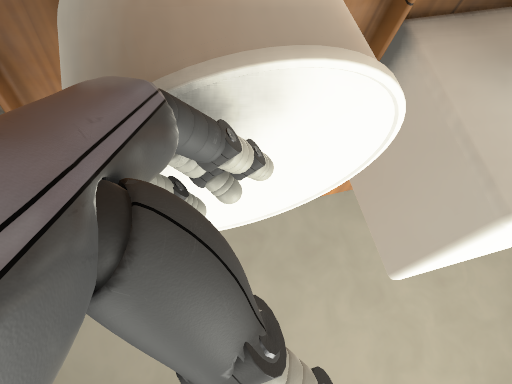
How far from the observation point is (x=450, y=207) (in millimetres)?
450

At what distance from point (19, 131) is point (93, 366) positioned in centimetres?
334.9

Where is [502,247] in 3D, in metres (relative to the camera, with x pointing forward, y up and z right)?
(0.601, -0.080, 0.357)

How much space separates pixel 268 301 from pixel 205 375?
3.338 meters

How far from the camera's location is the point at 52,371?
61 mm

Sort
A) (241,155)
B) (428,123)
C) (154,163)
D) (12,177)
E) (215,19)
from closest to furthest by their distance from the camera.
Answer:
(12,177)
(154,163)
(241,155)
(215,19)
(428,123)

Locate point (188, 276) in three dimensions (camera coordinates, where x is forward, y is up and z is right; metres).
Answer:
(0.079, -0.016, -0.013)

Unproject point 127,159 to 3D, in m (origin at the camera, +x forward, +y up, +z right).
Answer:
(0.088, 0.007, -0.027)

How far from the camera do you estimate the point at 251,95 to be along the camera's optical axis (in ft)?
0.657

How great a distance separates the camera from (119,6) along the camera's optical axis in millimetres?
212

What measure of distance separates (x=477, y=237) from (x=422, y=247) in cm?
9.4

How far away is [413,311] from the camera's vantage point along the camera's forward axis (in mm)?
3454

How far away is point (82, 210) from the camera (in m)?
0.066

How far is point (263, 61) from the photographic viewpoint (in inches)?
7.05

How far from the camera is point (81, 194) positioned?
0.068 m

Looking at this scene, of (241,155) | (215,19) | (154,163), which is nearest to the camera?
(154,163)

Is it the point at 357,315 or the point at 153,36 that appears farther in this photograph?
the point at 357,315

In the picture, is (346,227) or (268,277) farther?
(346,227)

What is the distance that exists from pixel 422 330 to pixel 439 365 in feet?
0.926

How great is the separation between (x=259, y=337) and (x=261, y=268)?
3379 mm

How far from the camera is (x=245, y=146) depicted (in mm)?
176

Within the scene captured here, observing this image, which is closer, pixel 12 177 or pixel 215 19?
pixel 12 177

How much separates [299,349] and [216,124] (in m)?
3.311
